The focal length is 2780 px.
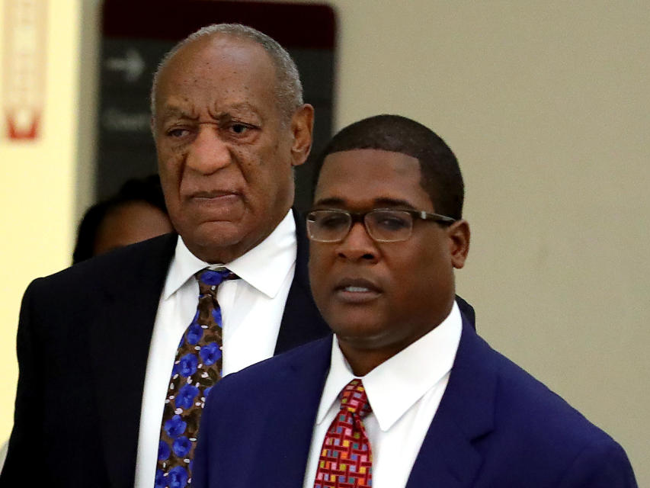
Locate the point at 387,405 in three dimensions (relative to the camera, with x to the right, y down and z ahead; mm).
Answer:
(91, 235, 4051)

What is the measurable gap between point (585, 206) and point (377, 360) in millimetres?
3291

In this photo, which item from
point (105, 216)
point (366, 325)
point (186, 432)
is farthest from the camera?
point (105, 216)

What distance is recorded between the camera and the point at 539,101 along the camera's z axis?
732cm

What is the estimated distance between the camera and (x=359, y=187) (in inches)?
159

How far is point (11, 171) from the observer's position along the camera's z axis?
618 inches

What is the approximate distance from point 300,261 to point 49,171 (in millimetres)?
10562

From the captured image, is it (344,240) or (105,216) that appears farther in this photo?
(105,216)

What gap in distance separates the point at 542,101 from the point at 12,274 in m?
8.72

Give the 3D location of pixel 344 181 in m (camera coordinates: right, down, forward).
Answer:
(0.03, -0.09, 4.08)

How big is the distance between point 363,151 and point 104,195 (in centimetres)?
322

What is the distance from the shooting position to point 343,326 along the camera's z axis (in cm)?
404

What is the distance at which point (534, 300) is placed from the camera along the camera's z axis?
7.38 meters

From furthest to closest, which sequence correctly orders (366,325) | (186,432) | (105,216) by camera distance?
(105,216) → (186,432) → (366,325)

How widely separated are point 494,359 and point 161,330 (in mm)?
1378

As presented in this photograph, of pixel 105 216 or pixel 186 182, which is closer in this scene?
pixel 186 182

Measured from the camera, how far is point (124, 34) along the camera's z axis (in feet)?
23.6

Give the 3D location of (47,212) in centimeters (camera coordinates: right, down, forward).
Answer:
(-157, -18, 1575)

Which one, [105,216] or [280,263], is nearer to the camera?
[280,263]

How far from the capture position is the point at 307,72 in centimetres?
723

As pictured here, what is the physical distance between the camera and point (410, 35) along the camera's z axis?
24.1 ft

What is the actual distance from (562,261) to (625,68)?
1.76 feet

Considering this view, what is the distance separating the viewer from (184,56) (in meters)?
5.35
